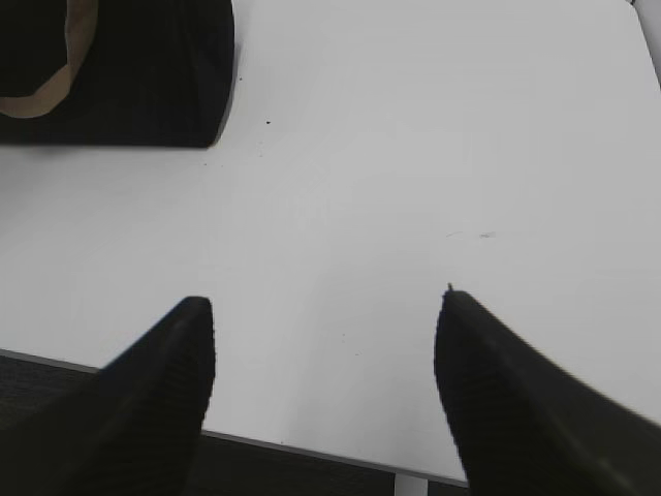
(1) In this wrist-cam shot, is the bag seen at (35, 26) right of the fingers?
A: No B: Yes
Solution: A
(2) How far to go forward till I'm level with the bag seen at (35, 26)?
A: 28.9 centimeters B: 8.2 centimeters C: 15.4 centimeters
Solution: A
